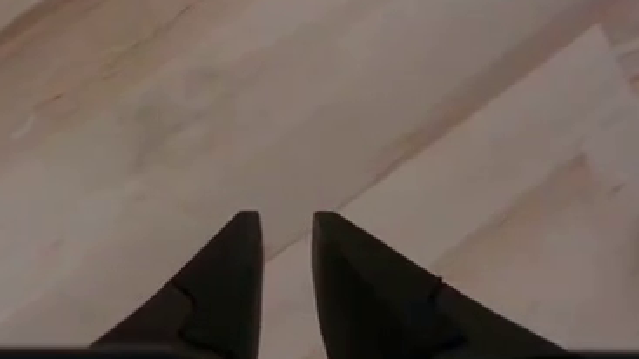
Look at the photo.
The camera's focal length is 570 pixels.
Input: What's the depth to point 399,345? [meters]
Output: 0.066 m
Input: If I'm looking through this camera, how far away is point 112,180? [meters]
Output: 0.218 m
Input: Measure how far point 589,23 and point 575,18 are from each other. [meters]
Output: 0.008 m
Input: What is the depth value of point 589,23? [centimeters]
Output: 26.3 cm
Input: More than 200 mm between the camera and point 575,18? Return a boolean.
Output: true
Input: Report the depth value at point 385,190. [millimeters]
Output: 253 mm
